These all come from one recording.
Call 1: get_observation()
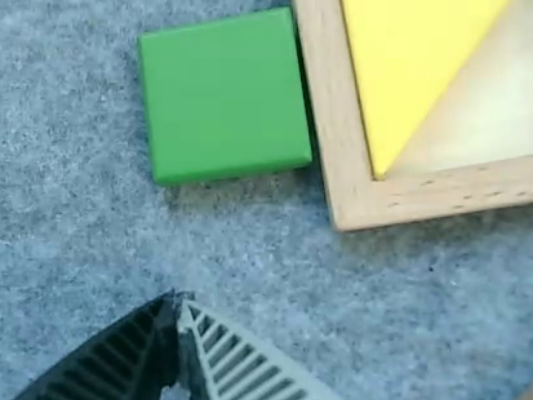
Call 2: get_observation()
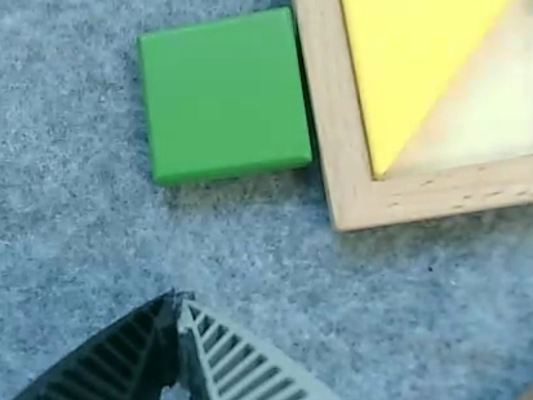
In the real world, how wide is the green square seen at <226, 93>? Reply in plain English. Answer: I'd say 3.4 centimetres.
